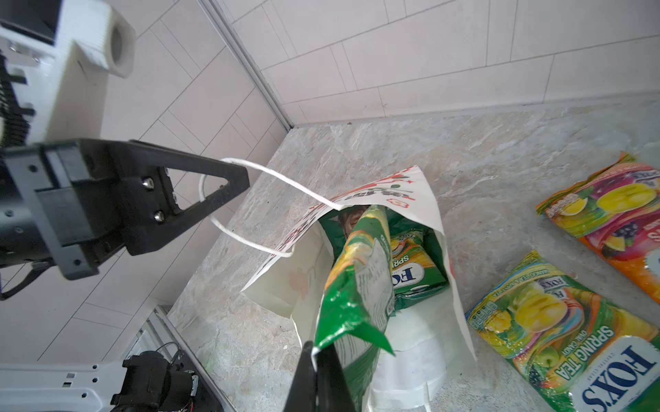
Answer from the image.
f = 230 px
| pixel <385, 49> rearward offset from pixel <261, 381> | 98 mm |
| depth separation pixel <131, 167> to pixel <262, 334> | 329 mm |
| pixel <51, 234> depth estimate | 127 mm |
